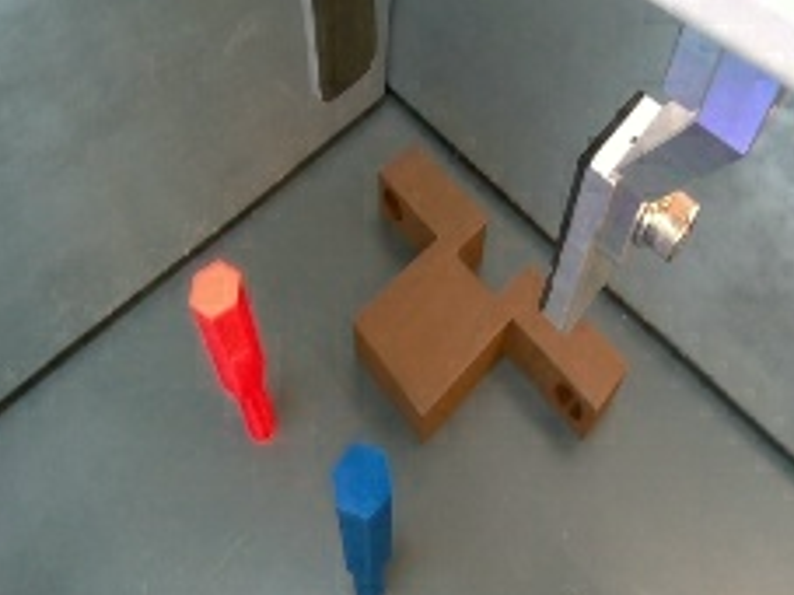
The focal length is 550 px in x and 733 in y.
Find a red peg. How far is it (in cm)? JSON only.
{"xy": [236, 348], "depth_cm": 24.6}
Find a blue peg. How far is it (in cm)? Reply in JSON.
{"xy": [365, 523], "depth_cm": 19.0}
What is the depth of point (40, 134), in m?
0.315
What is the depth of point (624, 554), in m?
0.282
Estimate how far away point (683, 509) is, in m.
0.293
